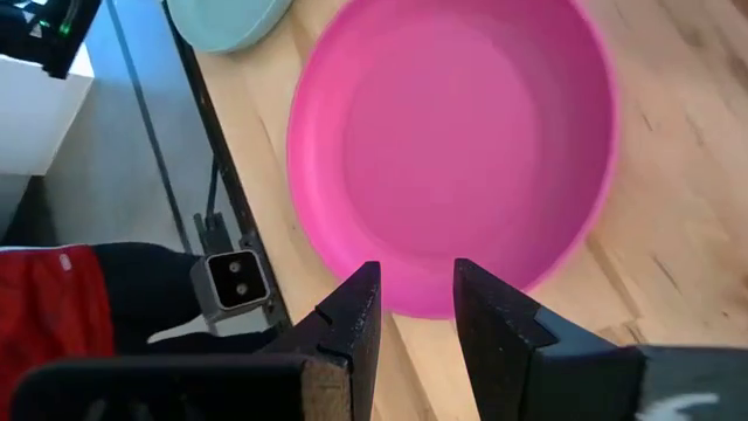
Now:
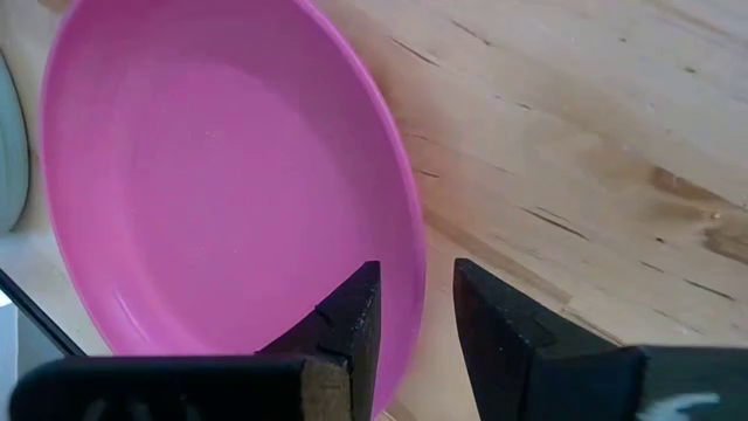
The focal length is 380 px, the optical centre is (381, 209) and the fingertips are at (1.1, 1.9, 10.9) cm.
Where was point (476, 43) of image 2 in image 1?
[691, 138]
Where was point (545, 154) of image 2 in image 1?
[688, 228]
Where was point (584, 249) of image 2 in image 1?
[670, 294]
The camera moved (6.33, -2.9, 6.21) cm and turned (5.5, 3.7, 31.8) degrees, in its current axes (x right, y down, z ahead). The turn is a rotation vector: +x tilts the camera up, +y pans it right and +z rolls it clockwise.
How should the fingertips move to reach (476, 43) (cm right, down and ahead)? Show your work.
In image 1: (691, 138)
Lens distortion: small
Without the rotation = (691, 138) rotated by (-5.5, -3.7, -31.8) degrees = (578, 41)
Parallax in x = 578 - 476 = 102 px
Pixels from centre = 578 - 381 = 197 px
Depth = (focal length * move right - pixels from centre * move ahead) / parallax = (380 * 6.33 - 197 * 6.21) / 102 = (2405.4 - 1223.37) / 102 = 1182.03 / 102 = 11.6 cm
Right of the camera = (x - centre x) * depth / focal length = (476 - 381) * 11.6 / 380 = 2.9 cm
Down from the camera = (y - centre y) * depth / focal length = (43 - 209) * 11.6 / 380 = -5.1 cm
Offset = (right, down, depth) - fingertips = (2.9, -5.1, 11.6) - (1.1, 1.9, 10.9) = (1.8, -7.0, 0.7) cm
Would the fingertips close on that exact spot? no
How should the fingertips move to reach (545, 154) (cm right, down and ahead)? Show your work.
In image 1: (688, 228)
Lens distortion: small
Without the rotation = (688, 228) rotated by (-5.5, -3.7, -31.8) degrees = (623, 112)
Parallax in x = 623 - 545 = 78 px
Pixels from centre = 623 - 381 = 242 px
Depth = (focal length * move right - pixels from centre * move ahead) / parallax = (380 * 6.33 - 242 * 6.21) / 78 = (2405.4 - 1502.82) / 78 = 902.58 / 78 = 11.6 cm
Right of the camera = (x - centre x) * depth / focal length = (545 - 381) * 11.6 / 380 = 5.0 cm
Down from the camera = (y - centre y) * depth / focal length = (154 - 209) * 11.6 / 380 = -1.7 cm
Offset = (right, down, depth) - fingertips = (5.0, -1.7, 11.6) - (1.1, 1.9, 10.9) = (3.9, -3.6, 0.7) cm
Would the fingertips close on that exact spot? no
